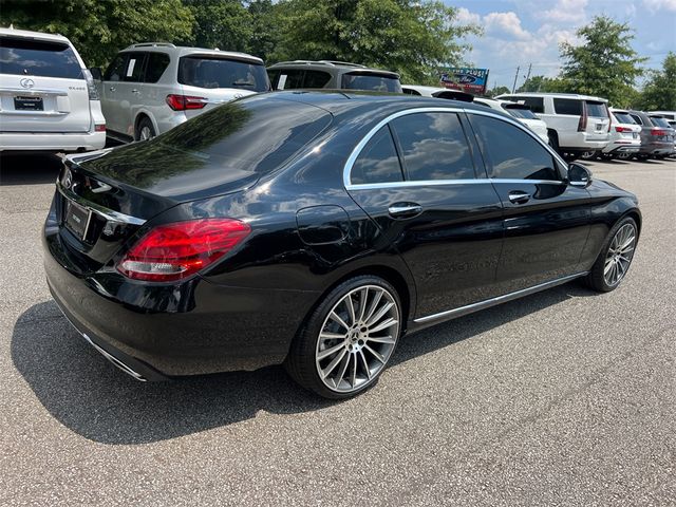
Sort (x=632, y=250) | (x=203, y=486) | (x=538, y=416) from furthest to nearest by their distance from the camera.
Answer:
(x=632, y=250)
(x=538, y=416)
(x=203, y=486)

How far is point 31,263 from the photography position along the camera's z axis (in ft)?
14.8

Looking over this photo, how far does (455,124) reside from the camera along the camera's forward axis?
3.60m

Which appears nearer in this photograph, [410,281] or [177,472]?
[177,472]

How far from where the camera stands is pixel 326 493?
7.67 feet

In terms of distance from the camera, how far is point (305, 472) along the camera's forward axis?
2451 mm

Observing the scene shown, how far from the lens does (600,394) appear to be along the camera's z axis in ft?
10.9

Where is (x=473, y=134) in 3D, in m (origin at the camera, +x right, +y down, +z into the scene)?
(0.91, -0.80, 3.68)

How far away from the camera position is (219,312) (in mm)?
2432

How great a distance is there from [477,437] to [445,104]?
209cm

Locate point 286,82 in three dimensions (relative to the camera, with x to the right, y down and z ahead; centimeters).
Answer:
(-101, -337, 1081)

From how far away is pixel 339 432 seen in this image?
2754mm

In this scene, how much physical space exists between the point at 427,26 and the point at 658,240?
13.3 m

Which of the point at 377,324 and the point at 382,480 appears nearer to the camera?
the point at 382,480

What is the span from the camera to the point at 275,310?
2.58m

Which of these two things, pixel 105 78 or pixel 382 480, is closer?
pixel 382 480

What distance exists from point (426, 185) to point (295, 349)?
49.1 inches

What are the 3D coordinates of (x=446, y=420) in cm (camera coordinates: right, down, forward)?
(58, 90, 293)

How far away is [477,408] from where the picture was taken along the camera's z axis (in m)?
3.08

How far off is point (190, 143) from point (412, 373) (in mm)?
1958

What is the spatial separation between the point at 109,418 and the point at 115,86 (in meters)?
7.88

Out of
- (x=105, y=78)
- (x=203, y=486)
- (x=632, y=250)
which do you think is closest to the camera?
(x=203, y=486)

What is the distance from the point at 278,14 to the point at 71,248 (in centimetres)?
1805
